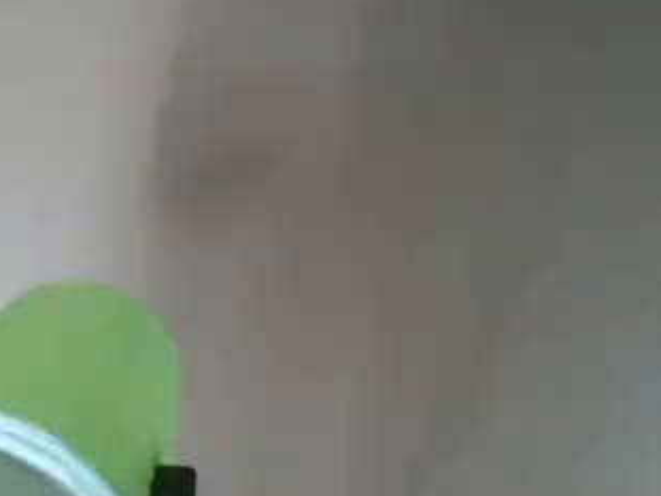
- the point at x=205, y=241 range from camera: 32 cm
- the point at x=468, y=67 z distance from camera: 32 cm
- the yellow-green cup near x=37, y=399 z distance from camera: 12 cm
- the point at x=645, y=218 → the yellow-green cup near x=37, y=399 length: 28 cm
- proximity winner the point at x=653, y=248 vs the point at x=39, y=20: the point at x=39, y=20
